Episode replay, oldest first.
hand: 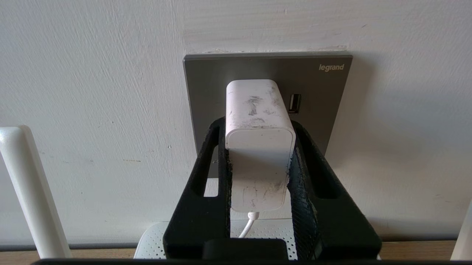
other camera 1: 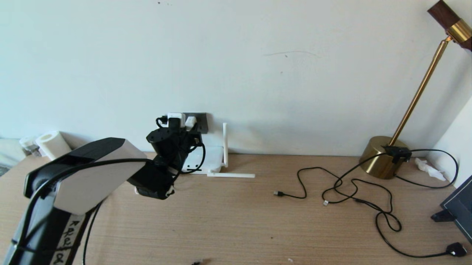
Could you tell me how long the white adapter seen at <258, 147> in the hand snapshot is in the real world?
approximately 7.2 centimetres
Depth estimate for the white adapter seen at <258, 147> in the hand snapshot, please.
approximately 10.4 centimetres
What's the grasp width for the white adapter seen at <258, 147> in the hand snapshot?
approximately 3.0 centimetres
